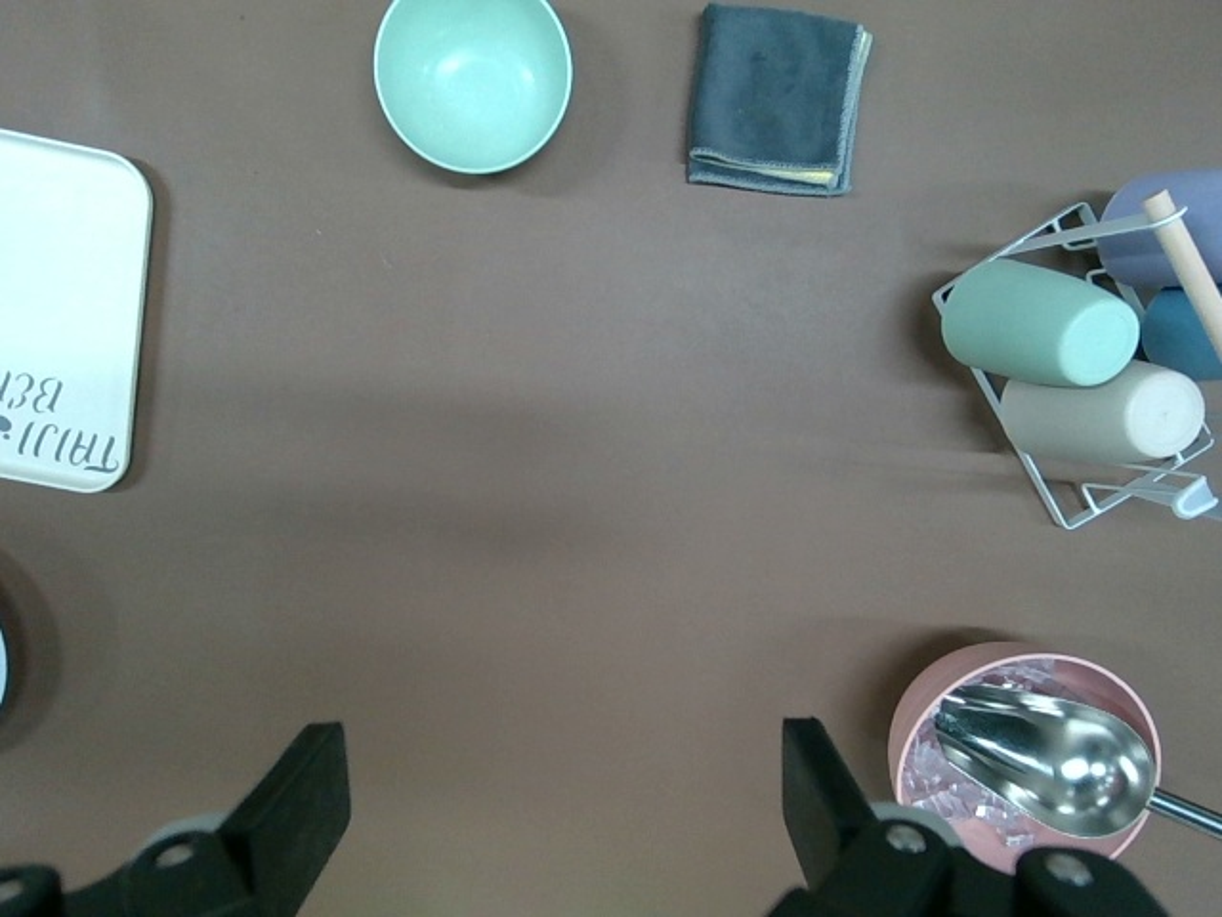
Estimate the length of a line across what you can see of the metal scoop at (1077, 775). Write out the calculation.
Real size ≈ 9.5 cm
Edge pixels: (1052, 827), (1108, 715)
Apparent size = √((1108 - 1052)² + (827 - 715)²) = 125 px
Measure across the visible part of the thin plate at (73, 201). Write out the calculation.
Real size ≈ 26.5 cm
Edge pixels: (76, 146), (76, 490)
Apparent size = 490 - 146 = 344 px
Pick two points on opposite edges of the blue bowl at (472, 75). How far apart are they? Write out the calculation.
Real size ≈ 13.7 cm
Edge pixels: (377, 86), (569, 86)
Apparent size = 569 - 377 = 192 px
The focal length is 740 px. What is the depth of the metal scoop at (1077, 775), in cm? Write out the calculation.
Distance = focal length · real size / apparent size = 740 · 9.5 / 125 = 56.2 cm
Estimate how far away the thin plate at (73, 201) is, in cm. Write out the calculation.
Distance = focal length · real size / apparent size = 740 · 26.5 / 344 = 57.0 cm
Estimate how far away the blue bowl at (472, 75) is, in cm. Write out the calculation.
Distance = focal length · real size / apparent size = 740 · 13.7 / 192 = 52.8 cm
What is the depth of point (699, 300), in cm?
57.6
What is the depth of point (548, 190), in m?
0.563
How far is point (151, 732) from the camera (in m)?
0.634
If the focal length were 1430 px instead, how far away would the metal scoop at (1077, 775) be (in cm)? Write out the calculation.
Distance = focal length · real size / apparent size = 1430 · 9.5 / 125 = 108.7 cm
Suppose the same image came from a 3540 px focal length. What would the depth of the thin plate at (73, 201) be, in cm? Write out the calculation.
Distance = focal length · real size / apparent size = 3540 · 26.5 / 344 = 272.7 cm
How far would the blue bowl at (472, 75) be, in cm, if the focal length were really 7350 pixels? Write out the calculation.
Distance = focal length · real size / apparent size = 7350 · 13.7 / 192 = 524.5 cm
